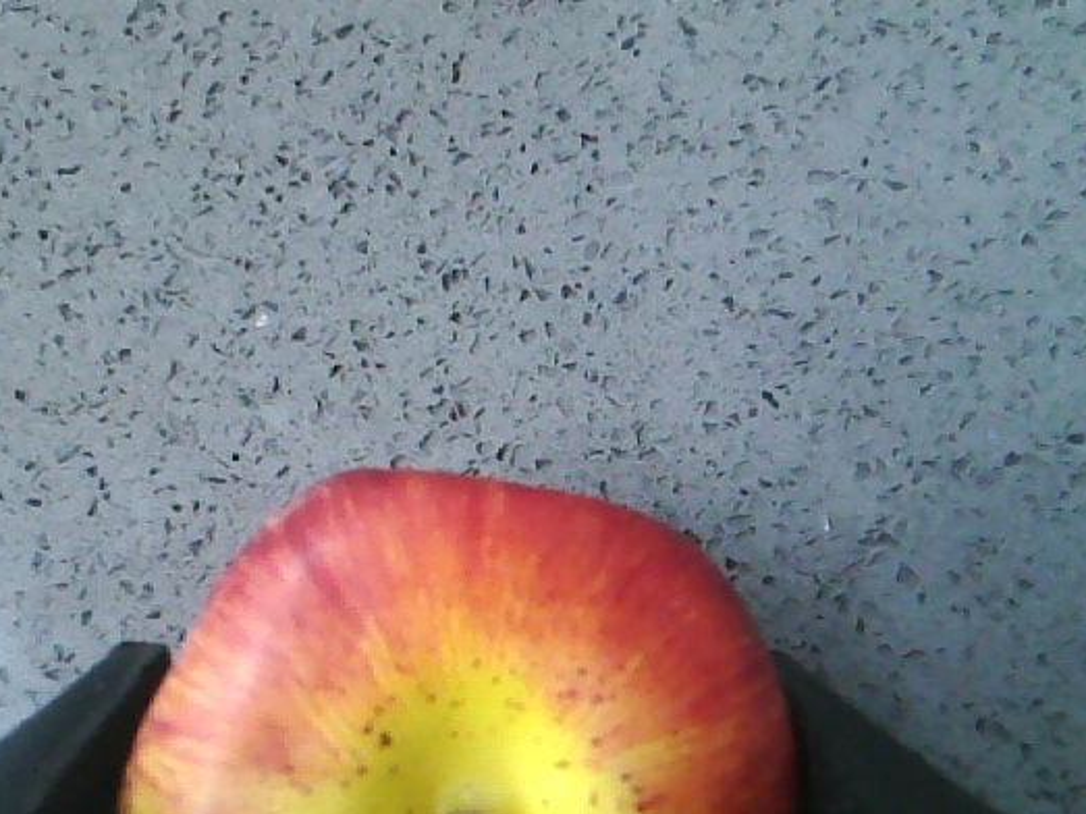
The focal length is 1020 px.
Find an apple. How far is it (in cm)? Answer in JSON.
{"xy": [466, 746], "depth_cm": 8.9}
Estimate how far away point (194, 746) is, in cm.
9.1
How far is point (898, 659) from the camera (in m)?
0.154
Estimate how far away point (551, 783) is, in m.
0.088
